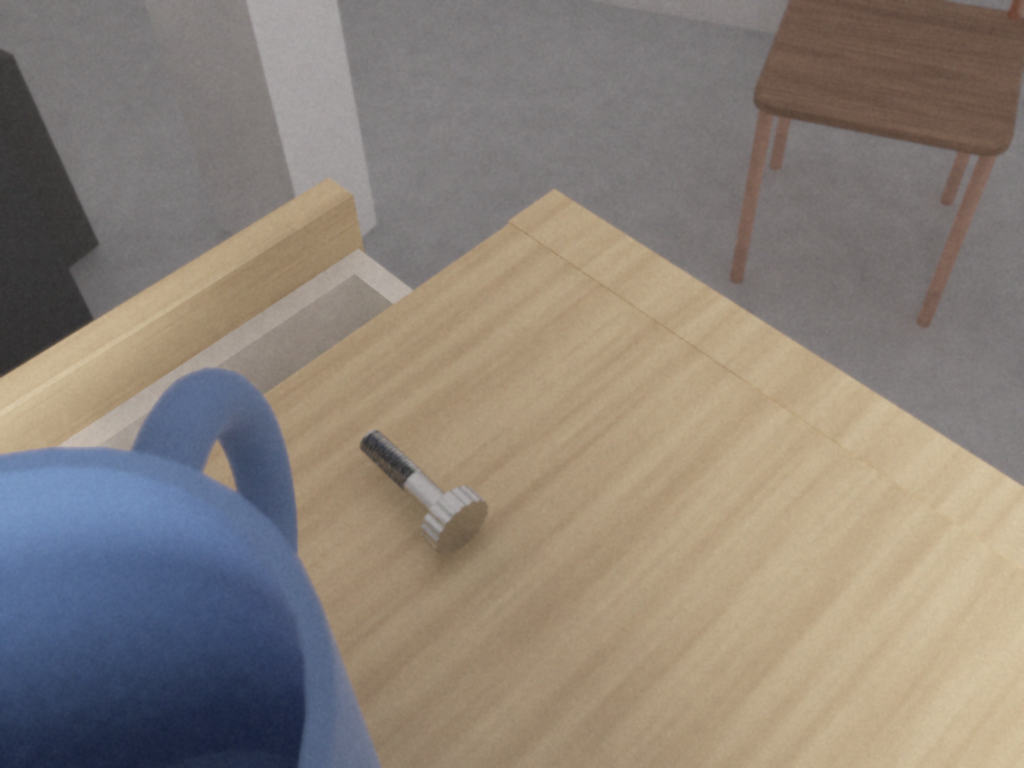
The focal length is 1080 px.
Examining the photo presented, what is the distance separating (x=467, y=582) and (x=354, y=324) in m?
0.15

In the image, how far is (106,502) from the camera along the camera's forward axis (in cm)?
13.3

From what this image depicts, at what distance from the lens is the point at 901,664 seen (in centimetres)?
20.8

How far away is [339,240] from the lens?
1.106 ft

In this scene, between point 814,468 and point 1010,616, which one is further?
point 814,468

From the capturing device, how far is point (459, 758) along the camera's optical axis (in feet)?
0.66

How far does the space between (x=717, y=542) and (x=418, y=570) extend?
0.06 metres

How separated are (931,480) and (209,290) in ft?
0.65

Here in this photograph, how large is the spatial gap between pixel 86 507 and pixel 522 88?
8.787 feet

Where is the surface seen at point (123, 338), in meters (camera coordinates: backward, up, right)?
(-0.296, 0.012, -0.106)

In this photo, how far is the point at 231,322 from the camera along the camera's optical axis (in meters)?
0.32

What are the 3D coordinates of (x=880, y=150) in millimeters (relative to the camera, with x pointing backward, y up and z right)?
(-2506, 541, 853)

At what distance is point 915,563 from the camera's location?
22.2 cm

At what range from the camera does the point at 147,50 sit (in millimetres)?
2865

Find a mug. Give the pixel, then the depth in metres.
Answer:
[167, 601], 0.153 metres

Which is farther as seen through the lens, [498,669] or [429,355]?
[429,355]

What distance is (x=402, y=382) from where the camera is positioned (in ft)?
0.84

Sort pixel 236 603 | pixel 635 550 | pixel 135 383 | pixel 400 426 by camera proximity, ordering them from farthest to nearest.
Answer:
pixel 135 383, pixel 400 426, pixel 635 550, pixel 236 603
